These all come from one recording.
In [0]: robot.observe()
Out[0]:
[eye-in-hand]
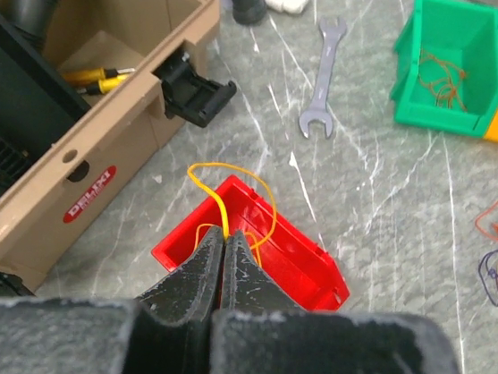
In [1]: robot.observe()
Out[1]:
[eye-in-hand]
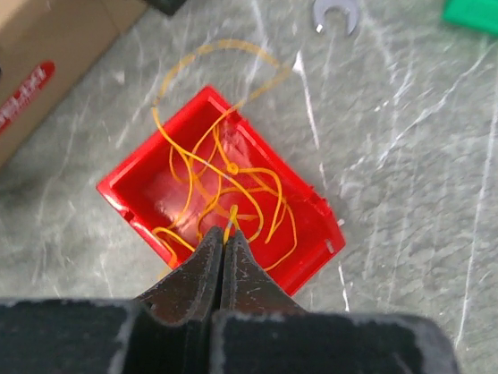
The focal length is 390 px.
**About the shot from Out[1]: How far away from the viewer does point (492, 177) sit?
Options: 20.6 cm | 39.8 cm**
39.8 cm

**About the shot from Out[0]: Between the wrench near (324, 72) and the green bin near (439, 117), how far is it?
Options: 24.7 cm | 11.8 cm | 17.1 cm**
17.1 cm

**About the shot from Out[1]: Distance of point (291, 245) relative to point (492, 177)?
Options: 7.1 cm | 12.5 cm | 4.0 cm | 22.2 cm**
22.2 cm

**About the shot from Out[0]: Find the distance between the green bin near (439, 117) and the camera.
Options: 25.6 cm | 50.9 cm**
50.9 cm

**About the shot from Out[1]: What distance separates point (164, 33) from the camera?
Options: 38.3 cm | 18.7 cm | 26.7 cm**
38.3 cm

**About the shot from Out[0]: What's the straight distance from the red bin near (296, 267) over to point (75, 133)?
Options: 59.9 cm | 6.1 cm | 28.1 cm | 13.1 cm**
28.1 cm

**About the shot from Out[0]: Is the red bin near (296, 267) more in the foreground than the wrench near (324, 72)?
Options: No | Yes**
Yes

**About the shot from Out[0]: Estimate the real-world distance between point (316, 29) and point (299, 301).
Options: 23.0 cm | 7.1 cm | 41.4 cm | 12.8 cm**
41.4 cm

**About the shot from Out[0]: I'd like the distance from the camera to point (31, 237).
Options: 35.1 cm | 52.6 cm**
35.1 cm

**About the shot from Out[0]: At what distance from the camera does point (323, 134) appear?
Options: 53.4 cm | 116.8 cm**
53.4 cm

